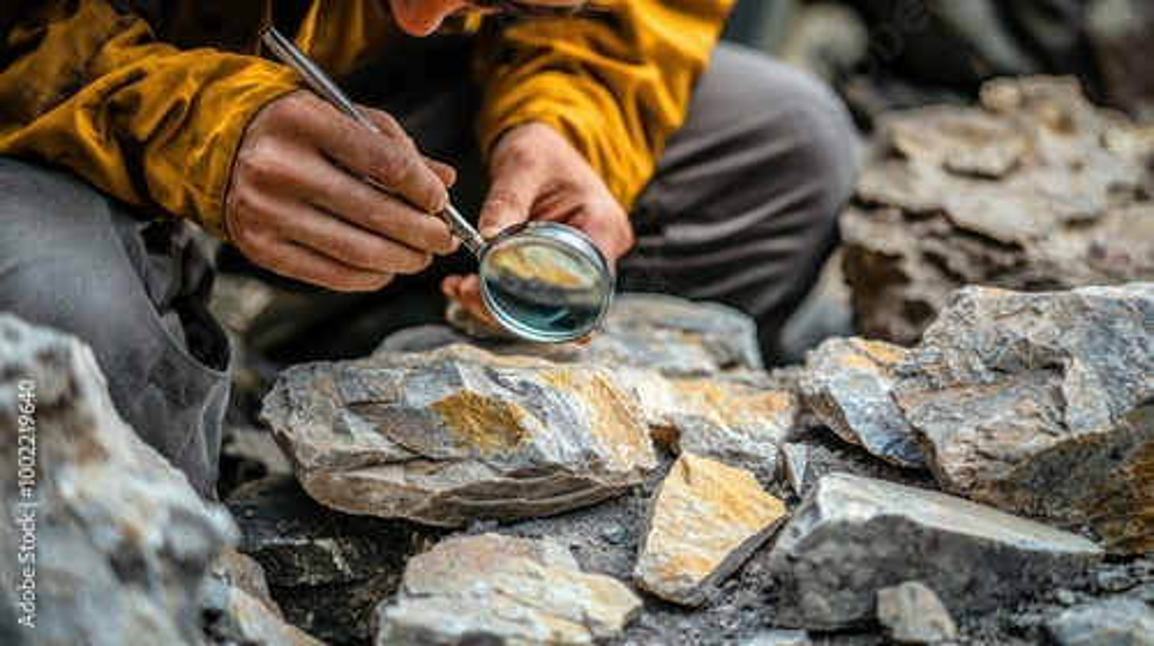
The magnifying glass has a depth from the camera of 99.3 centimeters.
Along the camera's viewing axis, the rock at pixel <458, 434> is 91.5 centimeters out.
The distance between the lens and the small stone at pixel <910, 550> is 80.6 centimeters.
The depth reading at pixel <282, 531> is 94.1 centimeters.
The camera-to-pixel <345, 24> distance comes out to 112.5 centimeters.
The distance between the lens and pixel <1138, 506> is 86.5 centimeters.
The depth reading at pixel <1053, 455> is 85.2 centimeters.
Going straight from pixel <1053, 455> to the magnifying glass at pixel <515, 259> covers 28.5 centimeters.
